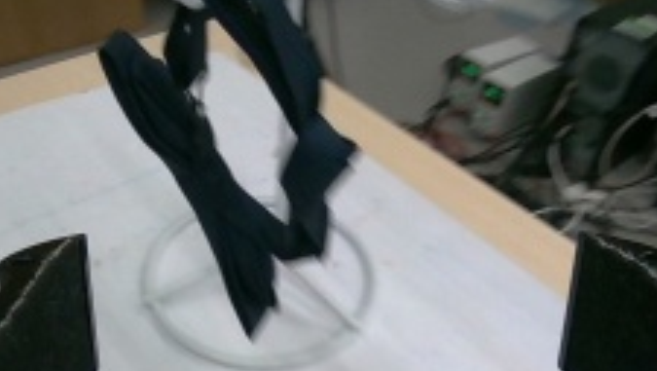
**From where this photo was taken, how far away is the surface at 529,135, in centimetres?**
161.9

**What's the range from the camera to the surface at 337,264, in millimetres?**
390

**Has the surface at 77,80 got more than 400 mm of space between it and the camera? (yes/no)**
Yes.

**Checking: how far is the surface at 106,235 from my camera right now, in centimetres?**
39.2

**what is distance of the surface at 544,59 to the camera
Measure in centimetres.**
178.9

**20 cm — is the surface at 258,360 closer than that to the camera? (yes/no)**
No.

